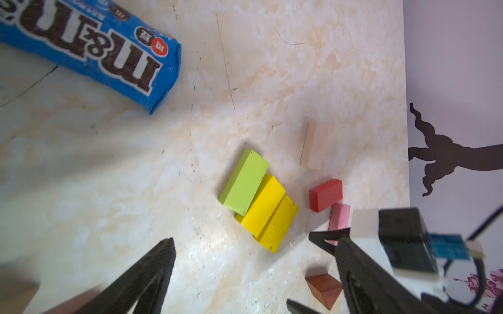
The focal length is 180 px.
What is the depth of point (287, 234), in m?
0.239
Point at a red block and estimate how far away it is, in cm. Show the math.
Location: (325, 194)
Endpoints: (321, 184), (331, 206)
Apparent span = √((331 - 321)² + (206 - 184)²) = 24 px
True span ≈ 3.4 cm
Depth = focal length × true span / apparent span = 180 × 3.4 / 24 = 25.5 cm
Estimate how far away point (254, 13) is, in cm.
18.9
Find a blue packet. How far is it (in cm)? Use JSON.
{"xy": [88, 35], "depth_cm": 11.0}
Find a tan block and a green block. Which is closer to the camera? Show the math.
Tan block: pixel (317, 135), depth ≈ 25.6 cm
Green block: pixel (249, 172), depth ≈ 18.5 cm
Compare the depths: 18.5 < 25.6
Closer to the camera: green block
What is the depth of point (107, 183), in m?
0.132
